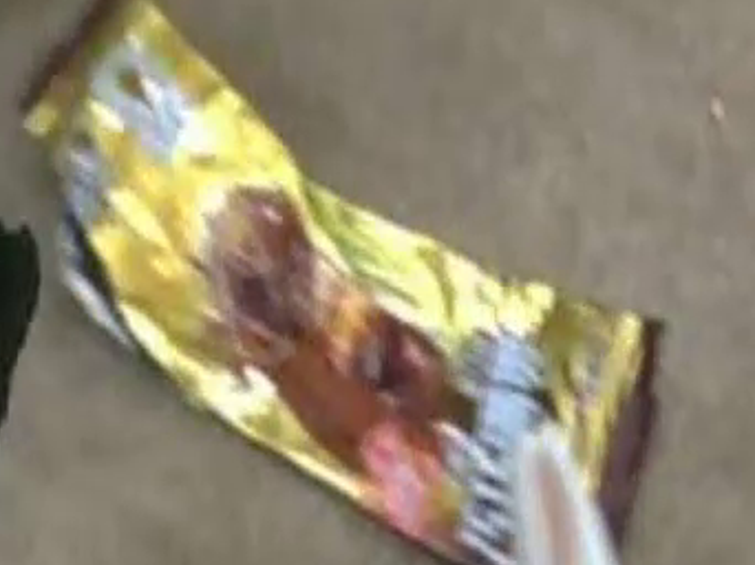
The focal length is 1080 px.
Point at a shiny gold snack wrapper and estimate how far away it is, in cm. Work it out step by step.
Position in the image: (378, 360)
Edge pixels: (29, 107), (632, 496)
Size in pixels = √((632 − 29)² + (496 − 107)²) = 718 px
Physical size ≈ 20.0 cm
Distance = focal length × physical size ÷ size in pixels = 1080 × 20.0 ÷ 718 = 30.1 cm
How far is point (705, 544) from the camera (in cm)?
31.9
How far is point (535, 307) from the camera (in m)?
0.33
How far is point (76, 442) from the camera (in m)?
0.30
